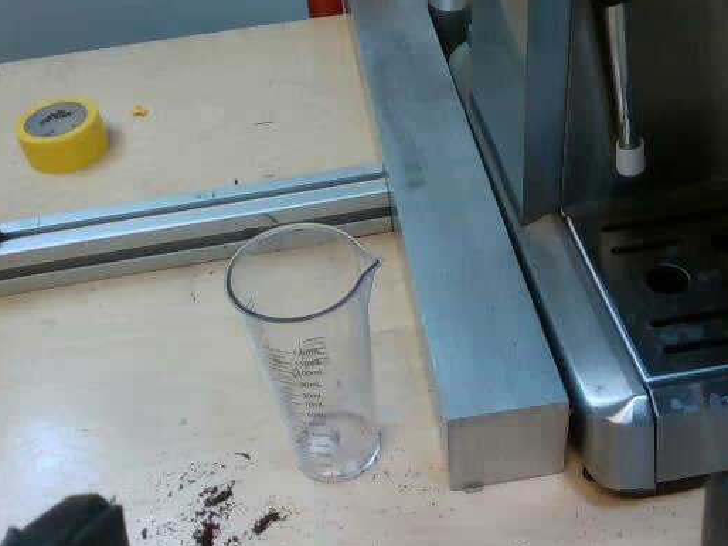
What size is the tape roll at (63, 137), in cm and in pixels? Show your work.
Real span ~ 5.4 cm
Edge pixels: (23, 150), (101, 121)
Apparent span = sqrt((101 - 23)**2 + (150 - 121)**2) = 83 px
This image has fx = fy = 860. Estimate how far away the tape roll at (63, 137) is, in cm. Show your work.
Distance = focal length * real span / apparent span = 860 * 5.4 / 83 = 56.0 cm
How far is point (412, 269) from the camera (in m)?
0.41
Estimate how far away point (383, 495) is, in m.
0.38
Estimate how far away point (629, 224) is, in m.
0.41
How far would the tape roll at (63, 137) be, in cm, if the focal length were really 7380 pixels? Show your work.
Distance = focal length * real span / apparent span = 7380 * 5.4 / 83 = 480.1 cm
